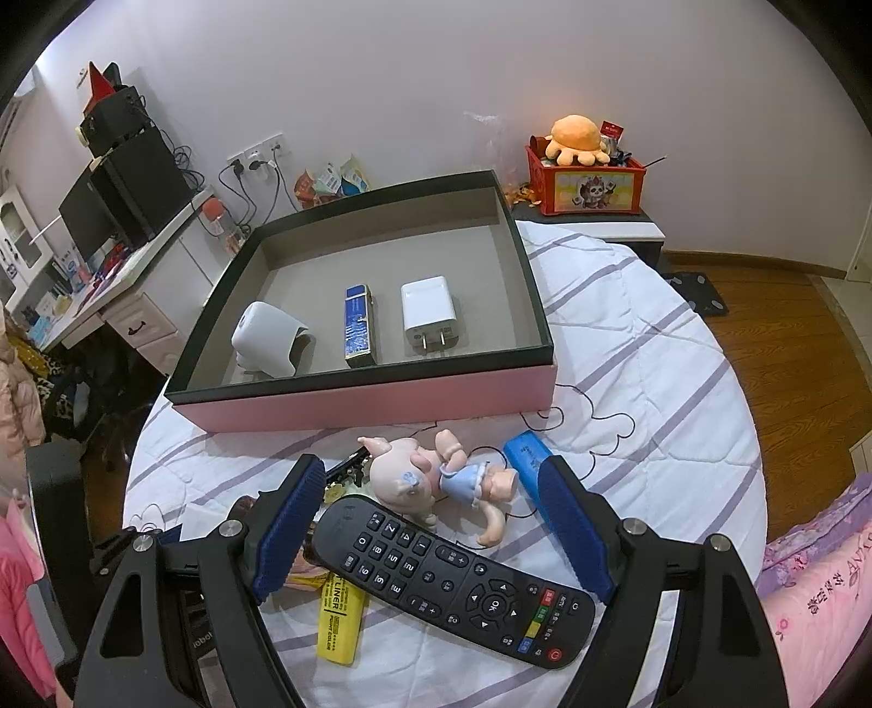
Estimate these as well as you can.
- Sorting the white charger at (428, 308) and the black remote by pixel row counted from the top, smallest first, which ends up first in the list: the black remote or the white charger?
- the white charger
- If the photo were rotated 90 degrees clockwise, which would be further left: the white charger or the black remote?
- the black remote
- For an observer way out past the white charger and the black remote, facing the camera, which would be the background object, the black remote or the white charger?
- the black remote
